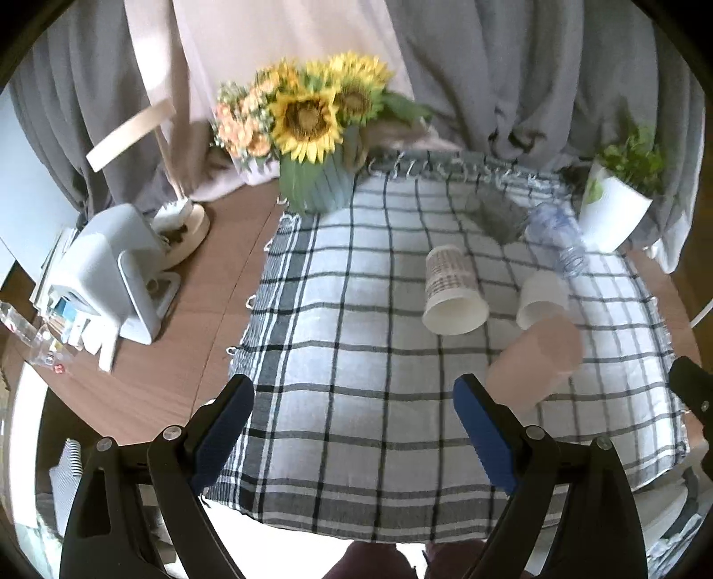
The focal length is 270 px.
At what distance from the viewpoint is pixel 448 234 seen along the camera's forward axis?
1.361ft

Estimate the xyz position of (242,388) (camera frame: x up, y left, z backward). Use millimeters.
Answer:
(-33, 43, -96)

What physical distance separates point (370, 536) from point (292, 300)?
0.304 metres

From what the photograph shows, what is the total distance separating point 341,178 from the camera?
42.0 cm

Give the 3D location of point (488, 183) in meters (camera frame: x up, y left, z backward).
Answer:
(0.248, -0.283, -0.484)

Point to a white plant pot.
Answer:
(612, 216)

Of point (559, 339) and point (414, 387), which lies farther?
point (414, 387)

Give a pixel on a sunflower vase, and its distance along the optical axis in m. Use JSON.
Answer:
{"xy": [317, 174], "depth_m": 0.310}

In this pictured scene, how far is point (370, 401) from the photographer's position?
28.0 centimetres

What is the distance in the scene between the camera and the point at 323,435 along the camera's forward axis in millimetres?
263

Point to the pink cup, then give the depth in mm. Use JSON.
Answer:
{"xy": [532, 361], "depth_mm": 191}

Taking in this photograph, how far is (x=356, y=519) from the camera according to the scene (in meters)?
0.207

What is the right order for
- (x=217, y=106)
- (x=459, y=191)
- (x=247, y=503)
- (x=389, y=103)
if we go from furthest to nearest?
(x=459, y=191) > (x=389, y=103) > (x=217, y=106) > (x=247, y=503)

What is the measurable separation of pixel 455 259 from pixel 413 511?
10.98 inches

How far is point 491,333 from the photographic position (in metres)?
0.309

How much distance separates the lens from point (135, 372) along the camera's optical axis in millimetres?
324

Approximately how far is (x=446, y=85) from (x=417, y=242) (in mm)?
330

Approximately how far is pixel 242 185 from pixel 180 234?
223mm

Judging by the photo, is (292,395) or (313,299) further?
(313,299)

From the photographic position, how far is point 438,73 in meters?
0.361
